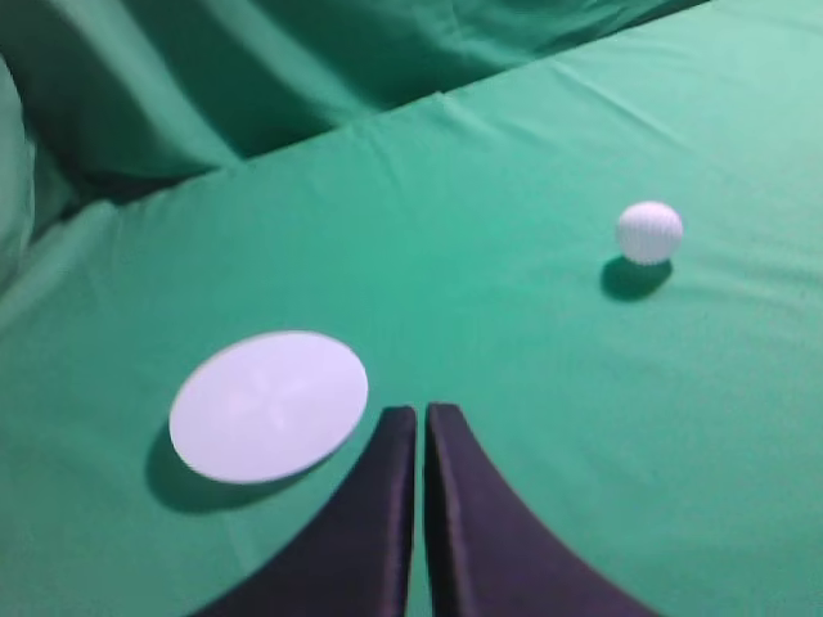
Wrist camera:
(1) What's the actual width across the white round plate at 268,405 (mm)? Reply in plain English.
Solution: The breadth of the white round plate at 268,405 is about 117 mm.
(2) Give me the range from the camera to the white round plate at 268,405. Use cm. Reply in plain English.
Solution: Measured from the camera, the white round plate at 268,405 is 38.3 cm away.
